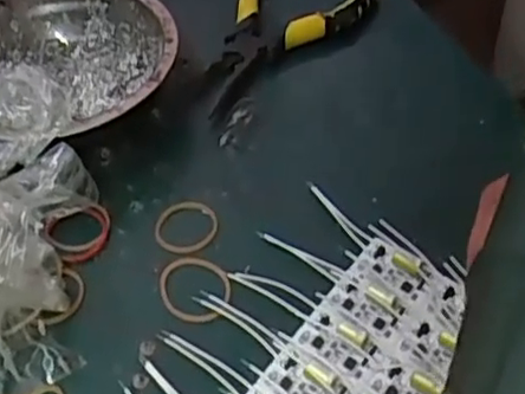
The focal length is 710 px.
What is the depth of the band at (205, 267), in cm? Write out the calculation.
Endpoints: (159, 290), (231, 290)
Real size ≈ 3.2 cm
Size in pixels = 231 − 159 = 72 px
Distance from the camera = focal length × real size / size in pixels = 710 × 3.2 / 72 = 31.6 cm
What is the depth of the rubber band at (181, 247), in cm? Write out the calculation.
Endpoints: (154, 227), (218, 227)
Real size ≈ 3.0 cm
Size in pixels = 218 − 154 = 64 px
Distance from the camera = focal length × real size / size in pixels = 710 × 3.0 / 64 = 33.3 cm
